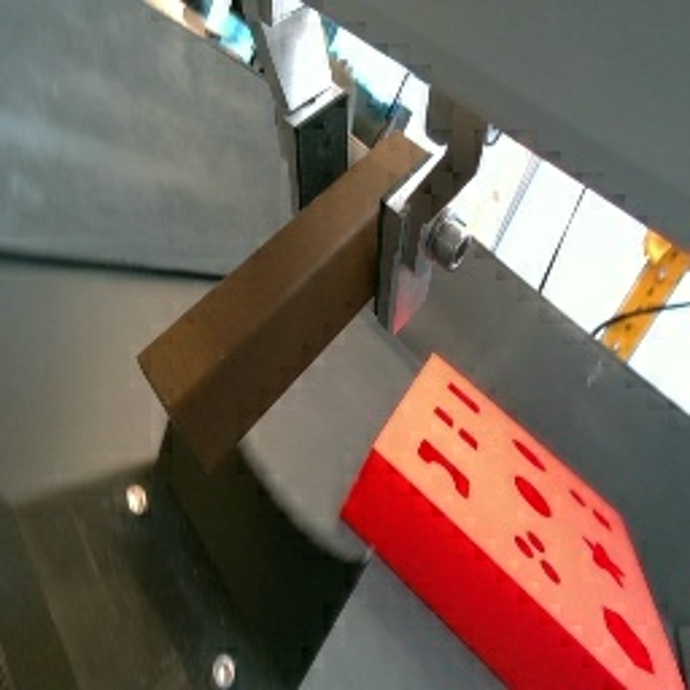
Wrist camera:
Question: Estimate the true distance between the surface at x=203, y=411 and the surface at x=324, y=645.
Answer: 15.6 centimeters.

Question: Determine the distance from the surface at x=30, y=181 to the surface at x=578, y=411.
Answer: 57.0 centimeters.

Question: Out of the surface at x=30, y=181 and the surface at x=543, y=389, which is closer in?
Answer: The surface at x=30, y=181.

Question: When you look at this photo, can you tell me which of the two, the surface at x=578, y=411 or the surface at x=49, y=505, is positioned farther away from the camera that took it?
Answer: The surface at x=578, y=411.

Question: Checking: how far is the surface at x=119, y=330 from the surface at x=49, y=505?
Answer: 13.7 centimeters.

